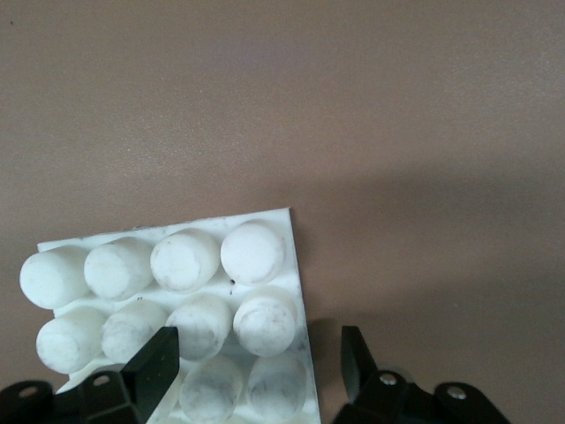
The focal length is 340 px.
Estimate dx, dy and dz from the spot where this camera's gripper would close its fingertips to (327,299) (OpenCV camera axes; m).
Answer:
(0.032, -0.018, 0.003)

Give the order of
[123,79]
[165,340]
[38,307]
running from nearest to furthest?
1. [165,340]
2. [123,79]
3. [38,307]

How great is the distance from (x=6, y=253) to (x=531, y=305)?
26.4 centimetres

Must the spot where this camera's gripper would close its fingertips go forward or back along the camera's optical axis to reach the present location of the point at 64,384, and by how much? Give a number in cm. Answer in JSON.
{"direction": "forward", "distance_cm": 2.4}

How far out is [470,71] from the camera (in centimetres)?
14.8

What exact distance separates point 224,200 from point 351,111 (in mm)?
72

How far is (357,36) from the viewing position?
15.0 cm

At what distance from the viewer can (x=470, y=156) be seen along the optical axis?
5.99 inches

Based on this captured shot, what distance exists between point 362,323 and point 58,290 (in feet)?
0.466

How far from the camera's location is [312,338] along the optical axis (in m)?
0.170

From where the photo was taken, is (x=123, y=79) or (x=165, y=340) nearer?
(x=165, y=340)

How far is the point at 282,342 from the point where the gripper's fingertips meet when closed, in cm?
2.0

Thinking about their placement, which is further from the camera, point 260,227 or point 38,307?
point 38,307

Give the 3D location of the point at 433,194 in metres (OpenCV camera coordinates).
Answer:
(0.068, -0.009, 0.156)

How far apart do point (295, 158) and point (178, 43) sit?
0.076 meters

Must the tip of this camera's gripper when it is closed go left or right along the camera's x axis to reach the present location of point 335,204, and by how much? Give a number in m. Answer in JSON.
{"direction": "right", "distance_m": 0.035}

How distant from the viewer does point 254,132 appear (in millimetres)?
159

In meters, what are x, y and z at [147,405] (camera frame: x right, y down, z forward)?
(-0.049, 0.068, 0.121)

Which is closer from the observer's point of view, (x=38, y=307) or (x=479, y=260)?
(x=479, y=260)

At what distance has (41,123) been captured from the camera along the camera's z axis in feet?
0.551

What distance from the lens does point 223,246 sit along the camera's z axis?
0.145 metres

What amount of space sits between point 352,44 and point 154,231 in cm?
12.6

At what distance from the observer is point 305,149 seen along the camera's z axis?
158 millimetres

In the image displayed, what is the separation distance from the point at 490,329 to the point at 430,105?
4.29 inches

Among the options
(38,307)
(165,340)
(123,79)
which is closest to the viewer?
(165,340)

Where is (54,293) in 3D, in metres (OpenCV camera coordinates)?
(-0.105, 0.036, 0.153)

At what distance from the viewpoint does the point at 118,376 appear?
0.110 m
